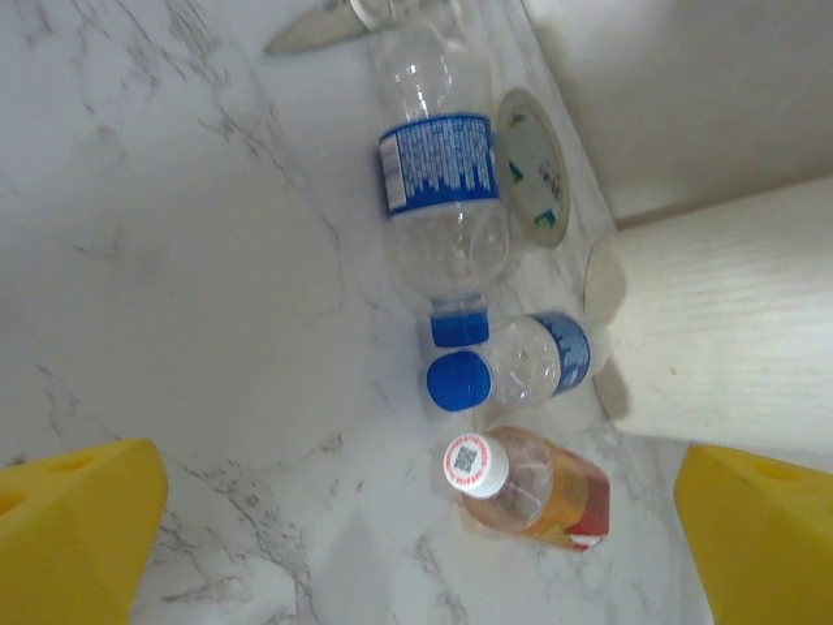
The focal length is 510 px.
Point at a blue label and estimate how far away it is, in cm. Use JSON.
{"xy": [440, 195], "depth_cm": 23.8}
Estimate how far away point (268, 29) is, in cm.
22.4
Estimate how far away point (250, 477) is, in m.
0.194
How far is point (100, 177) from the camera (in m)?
0.163
